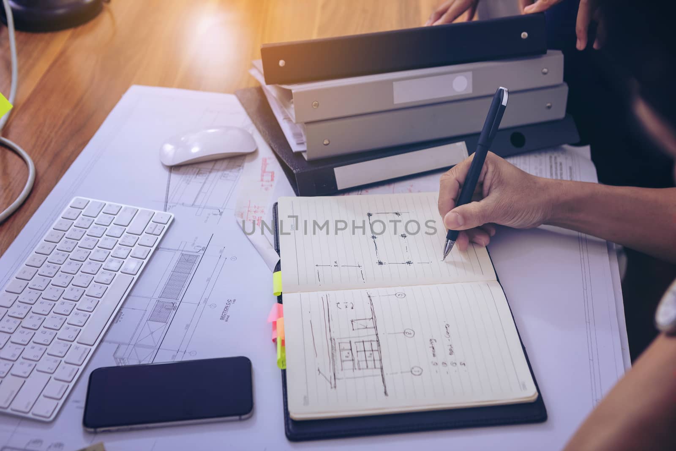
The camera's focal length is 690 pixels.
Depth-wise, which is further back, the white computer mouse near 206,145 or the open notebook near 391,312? The white computer mouse
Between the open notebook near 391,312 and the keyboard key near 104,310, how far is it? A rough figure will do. 253 millimeters
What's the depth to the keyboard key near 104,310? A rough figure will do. 605 millimeters
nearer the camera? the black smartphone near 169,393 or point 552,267 The black smartphone near 169,393
